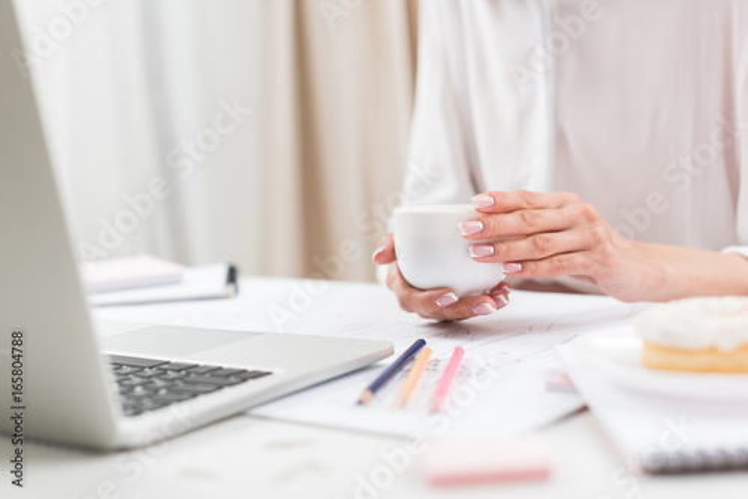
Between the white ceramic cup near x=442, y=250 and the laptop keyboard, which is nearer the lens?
the laptop keyboard
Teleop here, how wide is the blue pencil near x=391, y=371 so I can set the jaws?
0.6 cm
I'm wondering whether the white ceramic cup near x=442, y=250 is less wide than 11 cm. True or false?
true
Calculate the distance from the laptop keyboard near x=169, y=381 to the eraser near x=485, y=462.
24.8 cm
